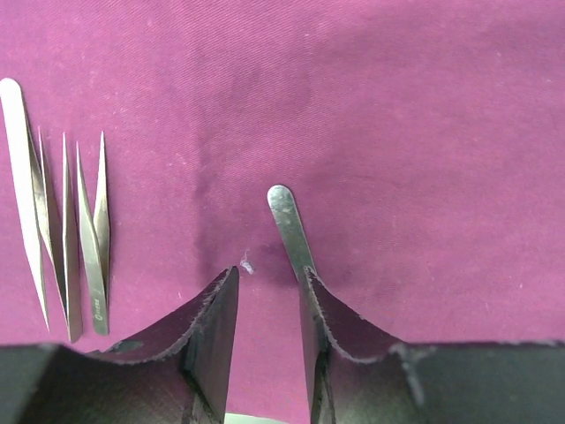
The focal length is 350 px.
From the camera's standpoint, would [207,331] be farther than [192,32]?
No

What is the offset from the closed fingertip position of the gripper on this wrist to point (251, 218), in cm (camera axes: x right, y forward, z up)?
(-0.9, 1.0, 2.3)

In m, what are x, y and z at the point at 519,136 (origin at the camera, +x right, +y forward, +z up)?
(0.085, 0.124, 0.029)

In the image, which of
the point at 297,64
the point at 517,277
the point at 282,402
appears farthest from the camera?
the point at 282,402

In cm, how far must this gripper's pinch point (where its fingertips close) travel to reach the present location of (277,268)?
2.0

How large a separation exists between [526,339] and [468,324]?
0.03m

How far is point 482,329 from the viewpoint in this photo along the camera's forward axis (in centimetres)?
16.2

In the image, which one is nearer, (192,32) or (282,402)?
(192,32)

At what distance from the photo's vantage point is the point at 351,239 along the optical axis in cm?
15.4

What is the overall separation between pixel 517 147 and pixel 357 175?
0.195 ft

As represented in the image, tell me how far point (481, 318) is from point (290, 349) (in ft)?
0.32

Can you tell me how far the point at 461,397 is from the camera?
3.1cm

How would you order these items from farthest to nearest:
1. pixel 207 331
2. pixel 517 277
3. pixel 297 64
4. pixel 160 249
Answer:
pixel 160 249
pixel 517 277
pixel 297 64
pixel 207 331

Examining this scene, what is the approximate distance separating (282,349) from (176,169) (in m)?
0.11

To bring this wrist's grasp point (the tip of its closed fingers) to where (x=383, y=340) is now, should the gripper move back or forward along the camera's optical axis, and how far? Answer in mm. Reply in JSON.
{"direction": "back", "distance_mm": 76}

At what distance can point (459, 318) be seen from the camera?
16.2cm

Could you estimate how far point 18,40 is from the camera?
142 millimetres

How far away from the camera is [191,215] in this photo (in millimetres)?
164

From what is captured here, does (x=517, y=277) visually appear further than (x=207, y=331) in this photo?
Yes

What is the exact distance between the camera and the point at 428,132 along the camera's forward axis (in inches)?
5.09

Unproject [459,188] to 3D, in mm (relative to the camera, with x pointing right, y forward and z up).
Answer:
(68, 136, 10)

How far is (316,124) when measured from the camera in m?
0.14

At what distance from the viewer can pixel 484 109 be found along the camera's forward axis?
123mm

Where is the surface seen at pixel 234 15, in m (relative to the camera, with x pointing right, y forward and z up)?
(-0.020, 0.124, 0.072)

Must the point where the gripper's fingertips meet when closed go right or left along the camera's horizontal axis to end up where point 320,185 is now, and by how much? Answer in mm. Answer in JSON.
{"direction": "right", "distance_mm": 22}
